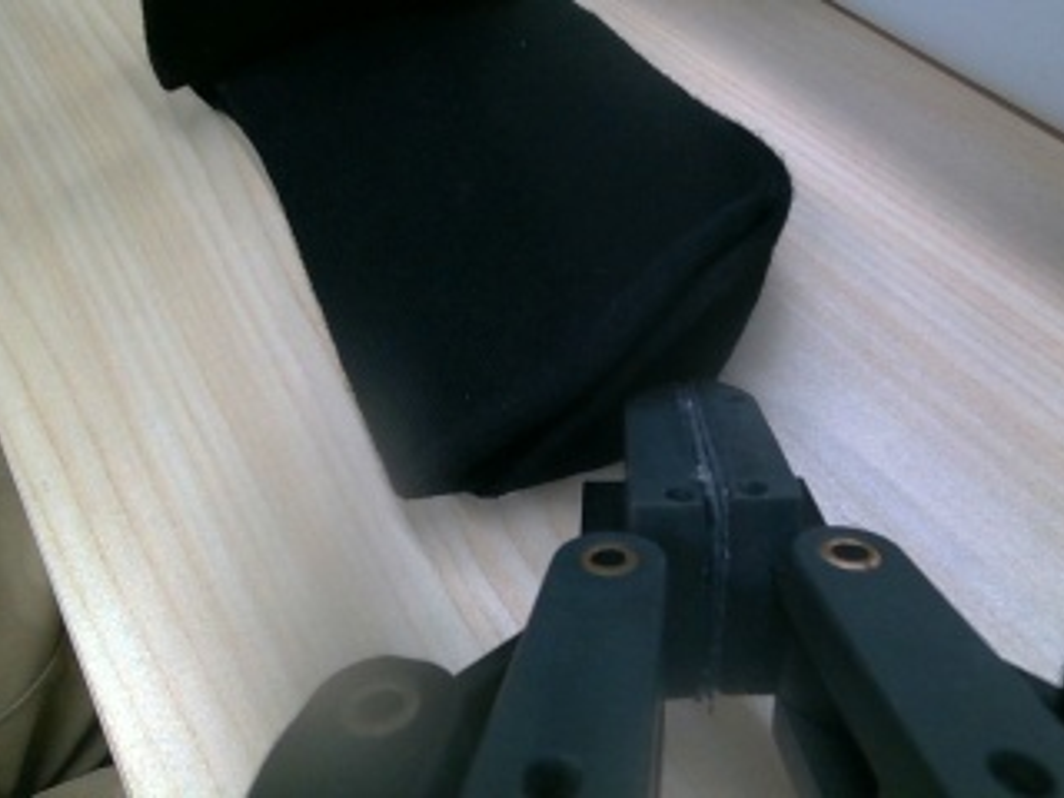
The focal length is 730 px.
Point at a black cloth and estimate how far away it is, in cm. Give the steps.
Pixel: (536, 207)
Endpoints: (322, 302), (710, 110)
Apparent span = sqrt((710 - 322)^2 + (302 - 110)^2) = 433 px
Physical span: about 7.4 cm
Distance from the camera = focal length * physical span / apparent span = 730 * 7.4 / 433 = 12.5 cm
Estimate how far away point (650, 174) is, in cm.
11.7
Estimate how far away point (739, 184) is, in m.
0.107
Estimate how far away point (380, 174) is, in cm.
13.5
